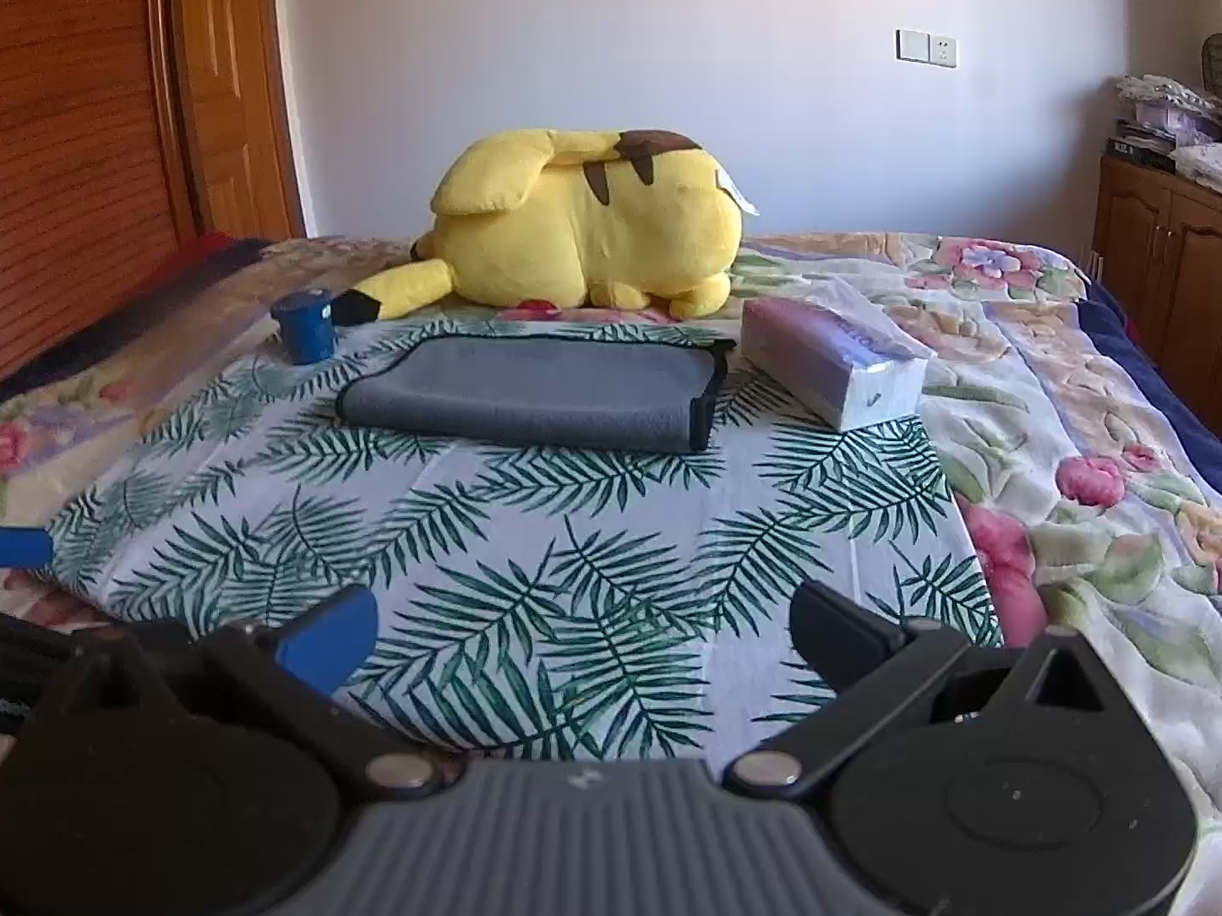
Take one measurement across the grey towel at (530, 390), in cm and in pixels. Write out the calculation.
Physical size ≈ 28.9 cm
Edge pixels: (348, 385), (715, 397)
Size in pixels = sqrt((715 - 348)^2 + (397 - 385)^2) = 367 px
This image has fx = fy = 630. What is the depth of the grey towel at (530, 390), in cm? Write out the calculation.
Distance = focal length * physical size / size in pixels = 630 * 28.9 / 367 = 49.6 cm
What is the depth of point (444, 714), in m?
0.247
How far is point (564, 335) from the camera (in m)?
0.608
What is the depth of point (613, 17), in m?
1.368
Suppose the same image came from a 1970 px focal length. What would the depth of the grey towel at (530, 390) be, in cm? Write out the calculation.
Distance = focal length * physical size / size in pixels = 1970 * 28.9 / 367 = 155.1 cm
